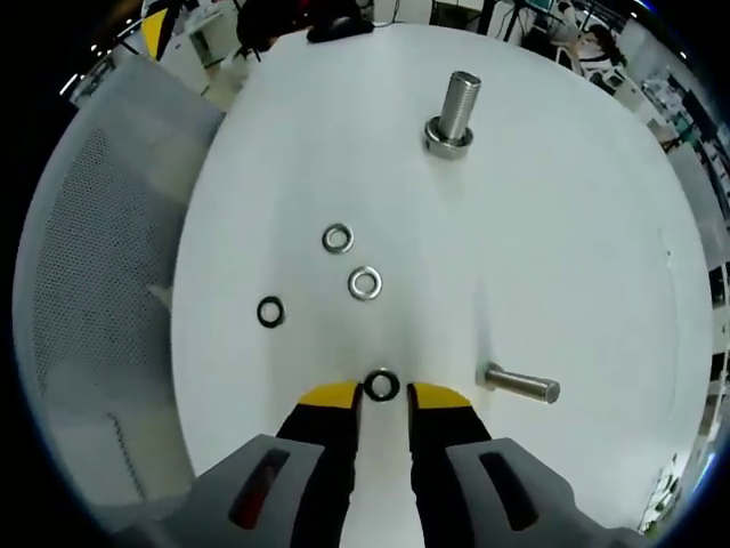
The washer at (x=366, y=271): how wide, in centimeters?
around 1.8 cm
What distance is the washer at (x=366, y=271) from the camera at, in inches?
around 5.4 in
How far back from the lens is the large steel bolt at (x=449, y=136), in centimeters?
around 13.9 cm
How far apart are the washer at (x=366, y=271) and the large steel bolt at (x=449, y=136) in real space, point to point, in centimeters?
around 10.9 cm
